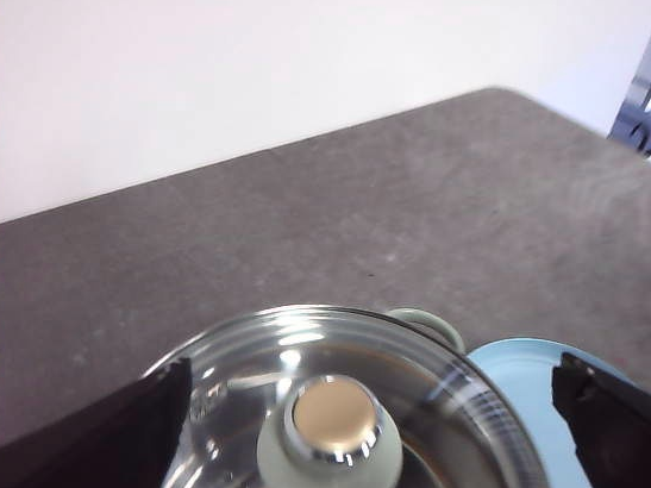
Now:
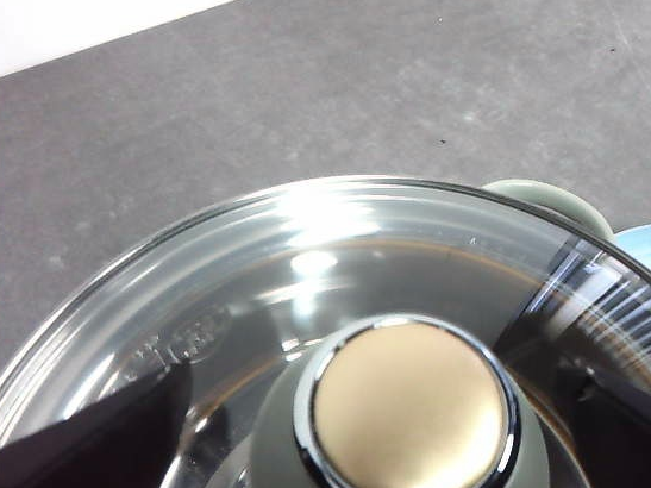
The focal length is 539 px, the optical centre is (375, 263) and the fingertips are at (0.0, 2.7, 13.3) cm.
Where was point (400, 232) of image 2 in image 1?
[338, 340]
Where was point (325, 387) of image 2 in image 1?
[298, 405]
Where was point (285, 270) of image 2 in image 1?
[267, 362]
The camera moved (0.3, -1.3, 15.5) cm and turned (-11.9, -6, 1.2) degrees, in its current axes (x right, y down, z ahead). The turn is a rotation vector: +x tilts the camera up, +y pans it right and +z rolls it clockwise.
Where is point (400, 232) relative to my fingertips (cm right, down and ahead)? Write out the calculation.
Same point in image 1: (338, 340)
Lens distortion: small
Corrected for the turn = (338, 340) rotated by (11.9, 6, -1.2) degrees = (395, 228)
Disparity in x = 395 - 400 = -5 px, too small to triangulate
Estimated depth: about 22.2 cm
Right of the camera = (x - centre x) * depth / focal length = (400 - 375) * 22.2 / 539 = 1.0 cm
Down from the camera = (y - centre y) * depth / focal length = (232 - 263) * 22.2 / 539 = -1.3 cm
From the fingertips = (right, down, depth) - fingertips = (1.0, -1.3, 22.2) - (0.0, 2.7, 13.3) = (1.0, -4.0, 8.9) cm
If I closed now, would that point be between the fingertips? no
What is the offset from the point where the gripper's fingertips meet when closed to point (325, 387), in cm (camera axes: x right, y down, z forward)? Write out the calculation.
Same point in image 1: (298, 405)
Lens distortion: small
Corrected for the turn = (298, 405) rotated by (11.9, 6, -1.2) degrees = (358, 290)
Disparity in y = 290 - 387 = -97 px
Pixels from centre = 290 - 263 = 27 px
Depth = (focal length * move down - pixels from centre * move ahead) / disparity = (539 * (-1.3) - 27 * 15.5) / (-97) = (-700.7 - 418.5) / (-97) = -1119.2 / (-97) = 11.5 cm
Right of the camera = (x - centre x) * depth / focal length = (325 - 375) * 11.5 / 539 = -1.1 cm
Down from the camera = (y - centre y) * depth / focal length = (387 - 263) * 11.5 / 539 = 2.6 cm
From the fingertips = (right, down, depth) - fingertips = (-1.1, 2.6, 11.5) - (0.0, 2.7, 13.3) = (-1.1, -0.1, -1.8) cm
If I closed now, would that point be between the fingertips? yes
